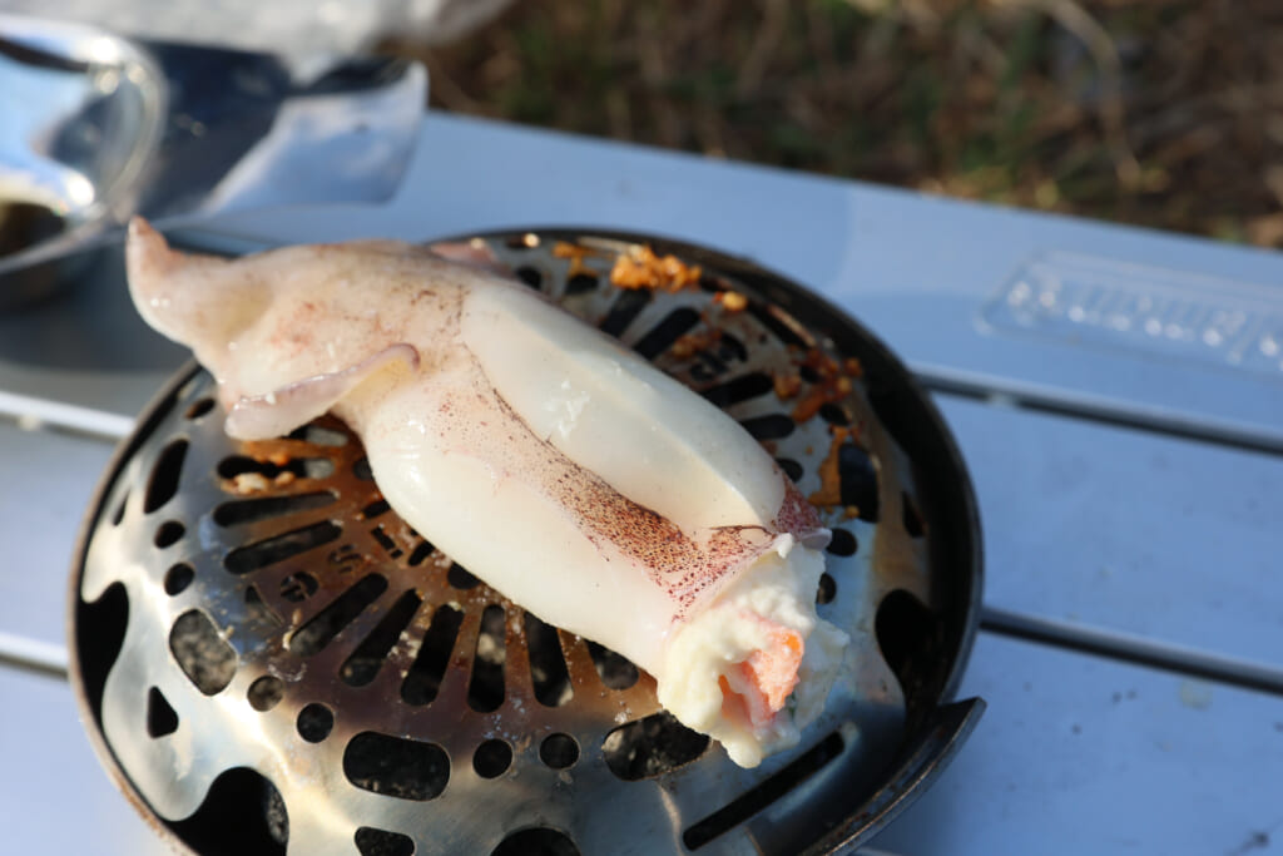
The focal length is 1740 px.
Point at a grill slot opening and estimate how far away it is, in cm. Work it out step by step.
Location: (100, 641)
Endpoints: (94, 718), (112, 583)
Span in the image = √((112 − 94)² + (718 − 583)²) = 136 px
True span ≈ 2.7 cm
Distance from the camera = focal length × true span / span in the image = 1740 × 2.7 / 136 = 34.5 cm
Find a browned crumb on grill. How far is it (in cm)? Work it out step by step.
Location: (653, 271)
Endpoints: (612, 268), (699, 275)
Span in the image = √((699 − 612)² + (275 − 268)²) = 87 px
True span ≈ 1.9 cm
Distance from the camera = focal length × true span / span in the image = 1740 × 1.9 / 87 = 38.0 cm
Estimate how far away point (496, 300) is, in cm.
32.4
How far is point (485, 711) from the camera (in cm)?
31.4
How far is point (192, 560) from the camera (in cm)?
33.2
